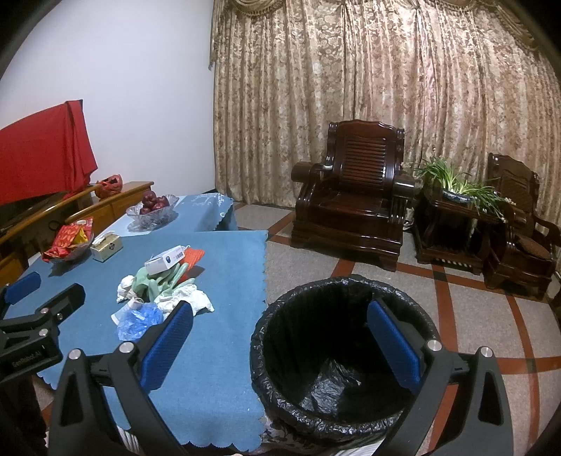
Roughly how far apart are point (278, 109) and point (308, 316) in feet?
7.450

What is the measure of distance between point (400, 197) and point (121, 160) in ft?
7.489

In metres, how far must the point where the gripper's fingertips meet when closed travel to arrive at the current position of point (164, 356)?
0.077

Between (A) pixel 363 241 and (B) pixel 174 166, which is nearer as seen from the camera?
(A) pixel 363 241

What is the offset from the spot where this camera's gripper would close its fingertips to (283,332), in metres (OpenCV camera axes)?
(0.005, 0.148, 0.271)

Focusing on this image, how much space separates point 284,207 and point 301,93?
133.1 cm

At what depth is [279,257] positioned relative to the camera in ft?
5.066

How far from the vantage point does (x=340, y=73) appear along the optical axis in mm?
1559

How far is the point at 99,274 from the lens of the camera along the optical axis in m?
0.524

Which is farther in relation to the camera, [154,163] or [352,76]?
[154,163]

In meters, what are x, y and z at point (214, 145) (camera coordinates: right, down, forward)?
(-0.874, -1.246, 2.585)

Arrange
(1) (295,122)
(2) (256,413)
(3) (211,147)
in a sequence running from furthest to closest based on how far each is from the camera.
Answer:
(3) (211,147) > (1) (295,122) > (2) (256,413)

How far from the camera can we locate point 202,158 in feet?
8.097

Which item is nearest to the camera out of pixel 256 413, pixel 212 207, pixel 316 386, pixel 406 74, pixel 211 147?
pixel 256 413

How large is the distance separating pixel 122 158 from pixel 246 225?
141.2cm

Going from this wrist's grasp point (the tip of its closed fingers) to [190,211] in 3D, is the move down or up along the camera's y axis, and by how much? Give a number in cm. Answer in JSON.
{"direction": "up", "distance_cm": 17.4}

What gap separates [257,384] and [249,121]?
2.554 meters

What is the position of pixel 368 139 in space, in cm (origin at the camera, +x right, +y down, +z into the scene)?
(77.7, -87.9, 164.5)

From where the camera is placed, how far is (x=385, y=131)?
154.2 centimetres

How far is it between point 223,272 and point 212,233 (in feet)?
0.734

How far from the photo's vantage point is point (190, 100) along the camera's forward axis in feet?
6.619

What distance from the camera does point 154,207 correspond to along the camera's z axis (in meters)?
0.834

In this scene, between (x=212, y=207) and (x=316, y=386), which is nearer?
(x=316, y=386)

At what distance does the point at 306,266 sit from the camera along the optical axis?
1.433 meters

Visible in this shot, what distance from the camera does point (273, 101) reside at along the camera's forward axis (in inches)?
80.23

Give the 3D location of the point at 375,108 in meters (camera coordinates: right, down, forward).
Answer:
(0.879, -1.213, 1.590)

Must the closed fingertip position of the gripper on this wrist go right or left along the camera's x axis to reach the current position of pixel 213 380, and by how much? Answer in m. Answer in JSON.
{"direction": "left", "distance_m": 0.110}
